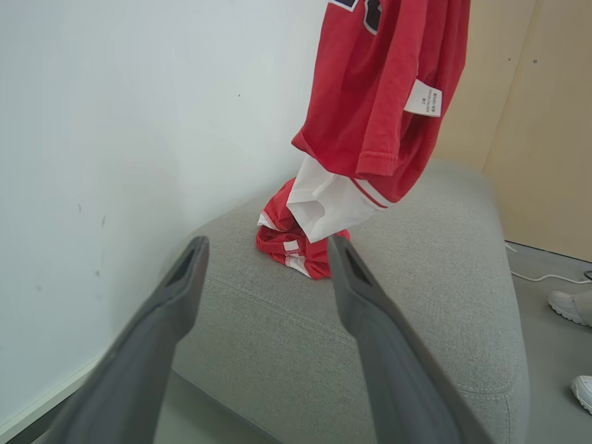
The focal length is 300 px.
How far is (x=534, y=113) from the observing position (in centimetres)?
124.4

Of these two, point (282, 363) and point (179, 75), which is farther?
point (179, 75)

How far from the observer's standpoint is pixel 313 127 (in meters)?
0.29

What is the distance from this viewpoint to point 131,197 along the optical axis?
0.52 metres

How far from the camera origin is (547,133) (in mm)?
1246

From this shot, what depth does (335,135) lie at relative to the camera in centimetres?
28.8

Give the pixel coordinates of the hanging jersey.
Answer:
[378, 92]

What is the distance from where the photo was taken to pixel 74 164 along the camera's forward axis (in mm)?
421

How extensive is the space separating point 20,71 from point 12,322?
34.9cm

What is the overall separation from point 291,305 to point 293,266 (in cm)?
6.0

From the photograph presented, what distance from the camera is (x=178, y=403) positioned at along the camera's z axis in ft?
1.80

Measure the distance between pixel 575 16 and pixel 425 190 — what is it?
3.299ft

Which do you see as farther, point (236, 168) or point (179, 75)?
point (236, 168)

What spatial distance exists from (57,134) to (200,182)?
31.1 centimetres

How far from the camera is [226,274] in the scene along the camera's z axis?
1.414 ft

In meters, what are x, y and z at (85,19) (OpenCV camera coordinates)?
(-0.293, -0.285, 0.389)

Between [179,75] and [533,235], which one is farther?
[533,235]

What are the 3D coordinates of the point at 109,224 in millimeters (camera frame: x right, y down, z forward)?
(-328, 4, 495)
